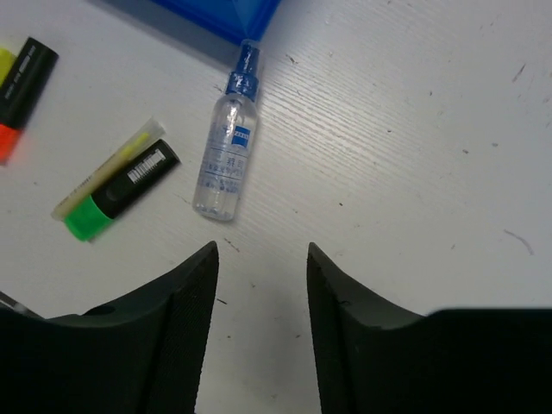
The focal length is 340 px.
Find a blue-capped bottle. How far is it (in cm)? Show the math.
Location: (228, 147)
Endpoints: (212, 217), (253, 41)
Size in pixels = sqrt((253 - 212)**2 + (217 - 41)**2) = 181 px
Actual size ~ 13.1 cm
Distance = focal length * actual size / size in pixels = 340 * 13.1 / 181 = 24.6 cm
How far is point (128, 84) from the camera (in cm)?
27.4
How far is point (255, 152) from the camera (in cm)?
26.8
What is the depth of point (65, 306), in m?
0.290
